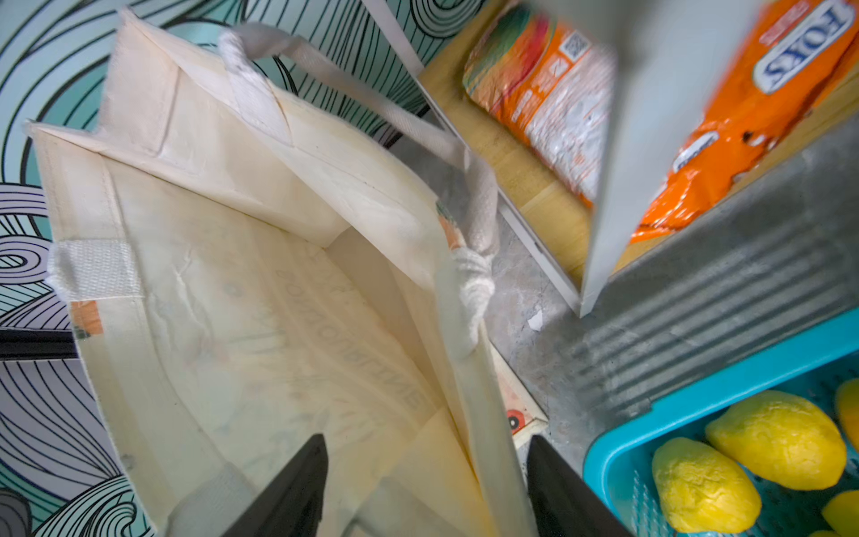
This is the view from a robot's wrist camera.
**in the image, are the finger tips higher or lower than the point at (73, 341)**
Lower.

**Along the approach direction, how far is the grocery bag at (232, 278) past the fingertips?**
15.5 centimeters.

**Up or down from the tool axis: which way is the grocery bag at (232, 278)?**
Down.

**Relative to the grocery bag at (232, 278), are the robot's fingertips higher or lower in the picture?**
Lower.

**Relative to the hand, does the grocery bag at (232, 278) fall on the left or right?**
Left.

